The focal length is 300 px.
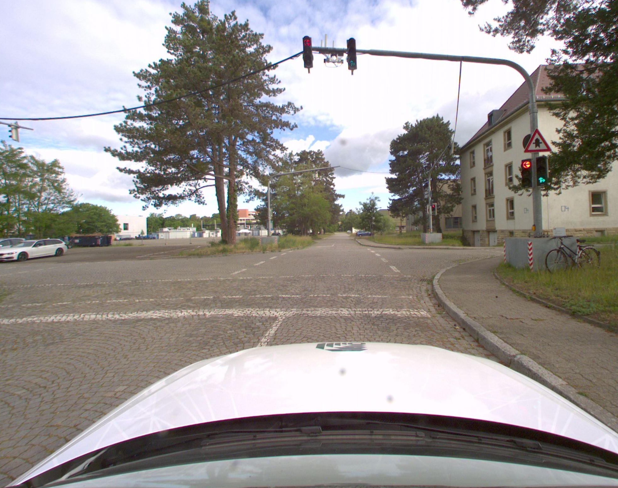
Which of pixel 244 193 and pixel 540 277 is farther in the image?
pixel 244 193

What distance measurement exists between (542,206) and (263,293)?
2723 centimetres

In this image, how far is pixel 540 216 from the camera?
2428cm

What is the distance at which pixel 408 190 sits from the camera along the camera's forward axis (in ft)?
127

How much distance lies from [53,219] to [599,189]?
173 ft

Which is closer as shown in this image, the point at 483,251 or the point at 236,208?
the point at 483,251

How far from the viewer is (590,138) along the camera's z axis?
1091 centimetres

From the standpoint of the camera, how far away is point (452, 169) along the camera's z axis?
35075mm

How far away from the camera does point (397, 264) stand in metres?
12.8

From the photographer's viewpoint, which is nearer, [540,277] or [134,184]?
[540,277]

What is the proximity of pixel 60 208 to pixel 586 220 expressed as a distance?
51895mm

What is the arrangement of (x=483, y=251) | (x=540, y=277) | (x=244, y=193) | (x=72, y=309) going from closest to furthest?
(x=540, y=277), (x=72, y=309), (x=483, y=251), (x=244, y=193)

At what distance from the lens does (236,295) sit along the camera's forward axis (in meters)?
7.62

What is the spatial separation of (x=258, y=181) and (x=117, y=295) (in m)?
22.6

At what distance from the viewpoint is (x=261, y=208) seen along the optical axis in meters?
62.5

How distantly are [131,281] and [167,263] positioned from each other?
252 inches

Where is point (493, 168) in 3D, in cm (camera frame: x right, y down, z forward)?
(2055, -830, 3139)

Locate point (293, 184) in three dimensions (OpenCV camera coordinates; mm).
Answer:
(-2466, -10734, 55016)

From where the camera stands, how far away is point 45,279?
42.1 feet

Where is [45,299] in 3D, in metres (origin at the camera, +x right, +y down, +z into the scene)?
(-7.07, 1.44, 9.05)

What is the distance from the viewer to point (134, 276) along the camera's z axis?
12.6m

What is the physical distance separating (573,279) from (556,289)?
1.37 meters

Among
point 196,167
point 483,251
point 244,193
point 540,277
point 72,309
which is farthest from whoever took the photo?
point 244,193
